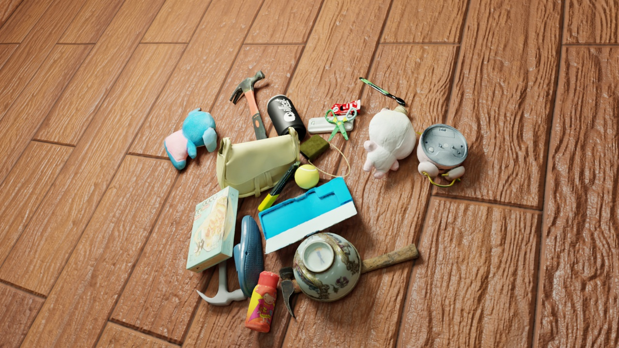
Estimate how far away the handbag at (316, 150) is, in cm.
120.3
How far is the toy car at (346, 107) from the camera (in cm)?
128.1
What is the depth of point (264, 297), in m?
1.012
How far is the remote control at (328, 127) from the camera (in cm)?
127.3
